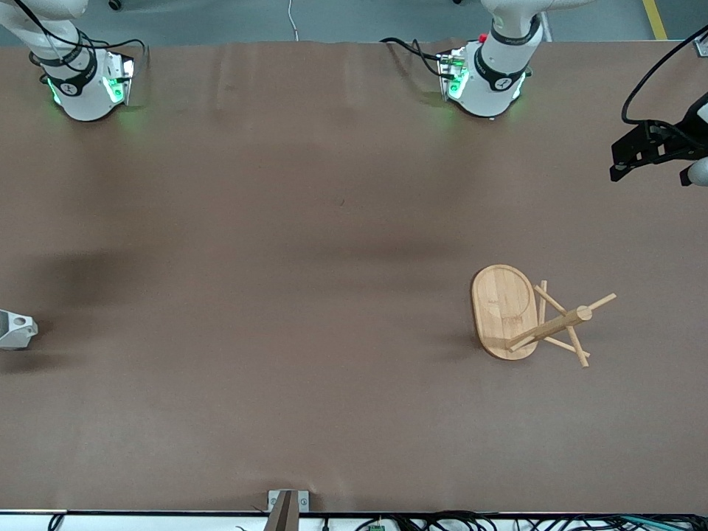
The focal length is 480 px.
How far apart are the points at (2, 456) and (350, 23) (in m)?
2.39
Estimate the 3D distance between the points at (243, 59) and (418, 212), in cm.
65.3
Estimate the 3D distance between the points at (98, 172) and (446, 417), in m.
1.02
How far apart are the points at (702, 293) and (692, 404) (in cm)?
26.4
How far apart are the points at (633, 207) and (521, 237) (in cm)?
29.5
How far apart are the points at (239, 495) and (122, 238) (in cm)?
64.7
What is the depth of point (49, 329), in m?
1.10
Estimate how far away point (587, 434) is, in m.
1.00
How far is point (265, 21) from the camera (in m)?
2.49
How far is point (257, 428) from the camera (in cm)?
101.6
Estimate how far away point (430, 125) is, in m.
1.28
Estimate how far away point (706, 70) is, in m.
1.34
